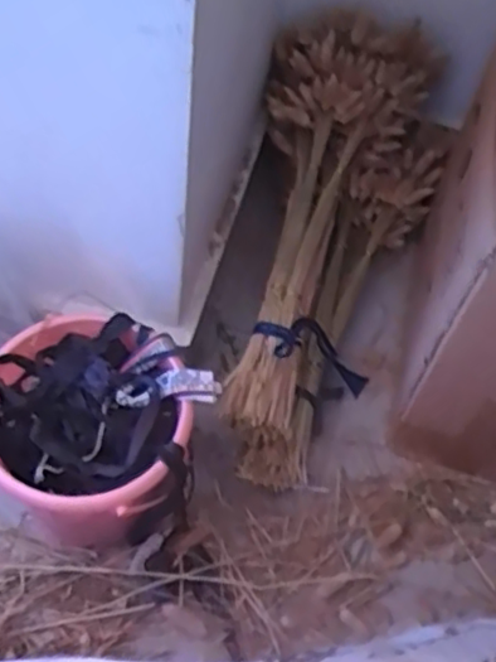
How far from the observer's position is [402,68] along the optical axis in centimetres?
105.8

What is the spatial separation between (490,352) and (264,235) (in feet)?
1.71

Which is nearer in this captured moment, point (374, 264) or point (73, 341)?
point (73, 341)

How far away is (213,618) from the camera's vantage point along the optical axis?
863 mm

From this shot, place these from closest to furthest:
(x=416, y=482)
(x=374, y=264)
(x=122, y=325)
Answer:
(x=122, y=325), (x=416, y=482), (x=374, y=264)

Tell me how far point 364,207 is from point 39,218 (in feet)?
1.67

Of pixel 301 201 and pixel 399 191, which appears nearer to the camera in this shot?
pixel 301 201

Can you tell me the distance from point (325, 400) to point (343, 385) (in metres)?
0.04

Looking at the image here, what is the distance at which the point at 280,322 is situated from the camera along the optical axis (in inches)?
37.04

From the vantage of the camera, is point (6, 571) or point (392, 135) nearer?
point (6, 571)

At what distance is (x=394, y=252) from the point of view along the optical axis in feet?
3.86

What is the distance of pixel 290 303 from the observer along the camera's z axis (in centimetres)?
95.1

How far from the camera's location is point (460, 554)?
0.94 m

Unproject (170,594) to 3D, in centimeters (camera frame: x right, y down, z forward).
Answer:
(-8.7, 29.3, 86.5)

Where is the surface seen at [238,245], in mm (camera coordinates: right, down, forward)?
(-14, -128, 1141)

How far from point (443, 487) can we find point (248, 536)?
0.853 ft

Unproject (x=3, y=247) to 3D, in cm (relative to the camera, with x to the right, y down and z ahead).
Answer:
(-27.0, -9.2, 83.8)

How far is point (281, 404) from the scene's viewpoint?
886 millimetres

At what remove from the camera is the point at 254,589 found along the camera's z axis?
87.6 cm

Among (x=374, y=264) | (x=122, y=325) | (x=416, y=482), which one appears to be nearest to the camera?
(x=122, y=325)

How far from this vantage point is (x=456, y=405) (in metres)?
0.89

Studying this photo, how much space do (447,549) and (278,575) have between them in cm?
21.6

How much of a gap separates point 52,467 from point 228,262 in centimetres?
45.6
